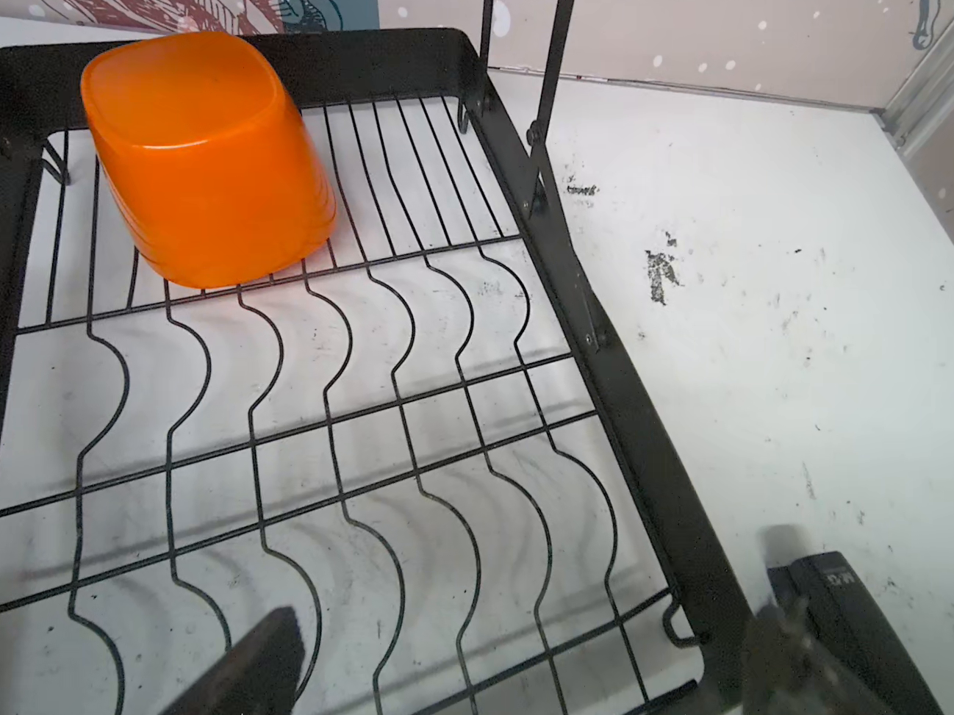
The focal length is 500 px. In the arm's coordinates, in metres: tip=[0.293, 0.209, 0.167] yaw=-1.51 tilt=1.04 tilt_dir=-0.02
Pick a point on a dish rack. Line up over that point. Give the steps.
Dish rack: at (625, 386)
Going straight down, the gripper lands at: (475, 661)
Error right in the image ≈ 0.067 m
Error up in the image ≈ 0.107 m
Image right, in the arm's axes = (cos(yaw), sin(yaw)) = (cos(-1.51), sin(-1.51)) = (0.061, -0.998)
Image up, in the arm's axes = (-sin(yaw), cos(yaw)) = (0.998, 0.061)
Move = error right · image right + error up · image up = 0.067 · (0.061, -0.998) + 0.107 · (0.998, 0.061) = (0.111, -0.060) m
New position = tip + move = (0.293, 0.209) + (0.111, -0.060) = (0.404, 0.149) m
Distance to move = √(0.111² + (-0.060)²) = 0.126 m
Lined up already (within 0.02 m)? 0.126 ≥ 0.02, so no
